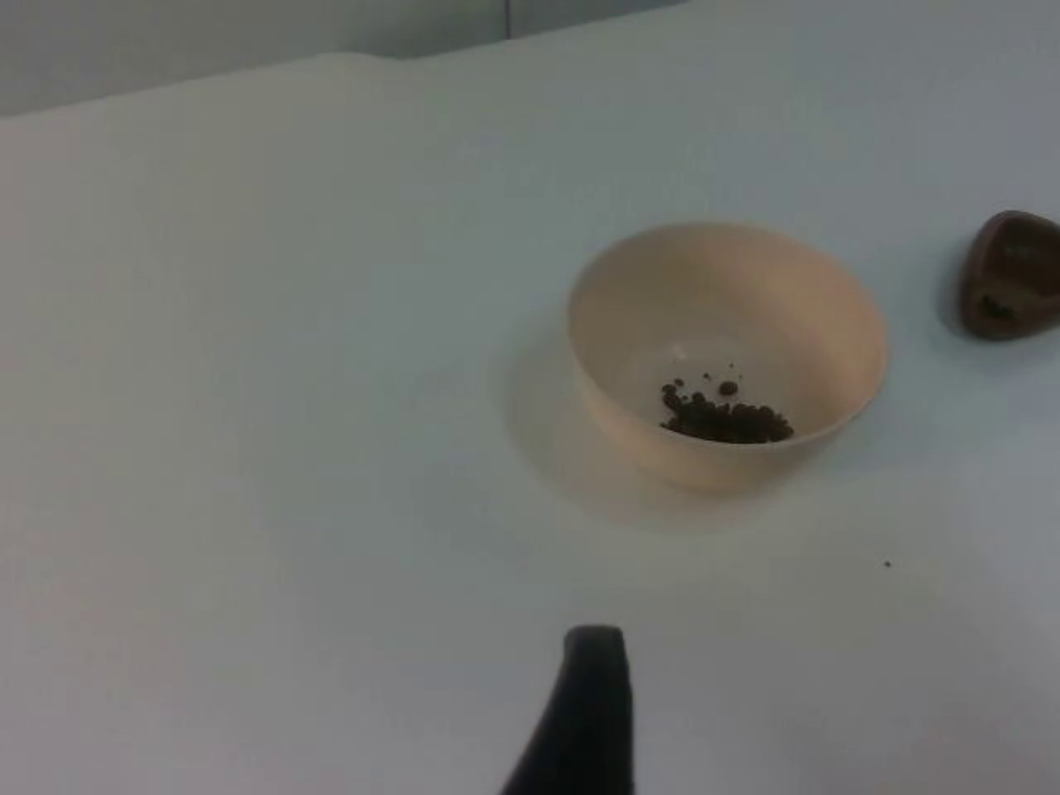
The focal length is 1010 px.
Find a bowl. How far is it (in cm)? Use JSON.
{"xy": [701, 305], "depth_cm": 53.1}
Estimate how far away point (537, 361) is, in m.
0.543
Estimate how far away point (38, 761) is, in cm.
39.7
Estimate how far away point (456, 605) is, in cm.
44.6
